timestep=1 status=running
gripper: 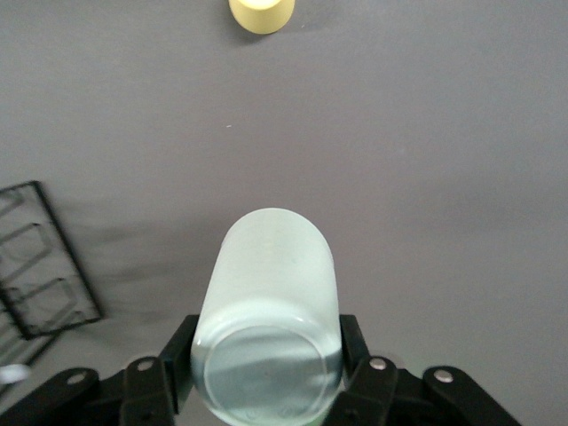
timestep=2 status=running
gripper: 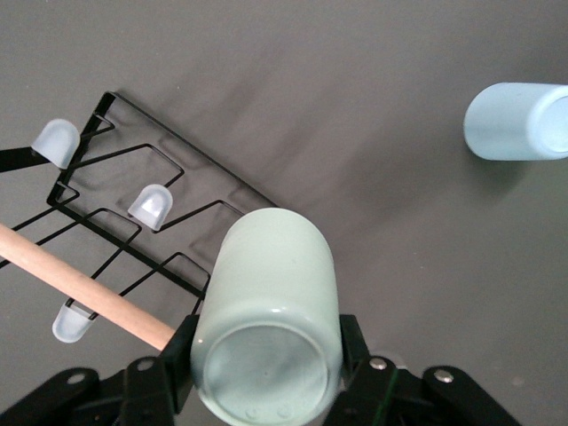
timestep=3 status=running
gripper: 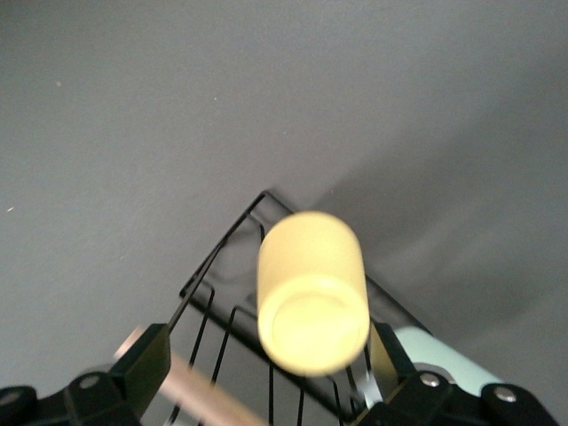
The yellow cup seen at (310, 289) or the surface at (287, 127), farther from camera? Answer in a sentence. My answer is the surface at (287, 127).
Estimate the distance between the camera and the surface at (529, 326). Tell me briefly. Approximately 34.1 cm.
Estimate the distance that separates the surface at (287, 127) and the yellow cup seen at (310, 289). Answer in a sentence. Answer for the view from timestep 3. It comes to 17.5 cm.
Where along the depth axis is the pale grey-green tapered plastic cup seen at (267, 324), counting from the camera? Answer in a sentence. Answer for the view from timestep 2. I'd estimate 12.0 cm.
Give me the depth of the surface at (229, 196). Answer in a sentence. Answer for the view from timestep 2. It's about 35.6 cm away.
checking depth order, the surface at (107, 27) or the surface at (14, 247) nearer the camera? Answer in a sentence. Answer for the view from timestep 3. The closer one is the surface at (107, 27).
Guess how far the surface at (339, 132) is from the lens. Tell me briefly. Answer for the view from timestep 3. Estimated at 30.2 cm.
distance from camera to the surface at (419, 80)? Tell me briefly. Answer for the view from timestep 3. Maybe 29.2 cm.
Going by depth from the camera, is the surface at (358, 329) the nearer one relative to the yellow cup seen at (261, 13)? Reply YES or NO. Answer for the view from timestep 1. YES
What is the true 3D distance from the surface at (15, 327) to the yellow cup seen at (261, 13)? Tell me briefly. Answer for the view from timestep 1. Just about 57.4 cm.
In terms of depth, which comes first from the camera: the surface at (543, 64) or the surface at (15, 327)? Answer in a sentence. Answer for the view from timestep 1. The surface at (543, 64) is the nearer one.
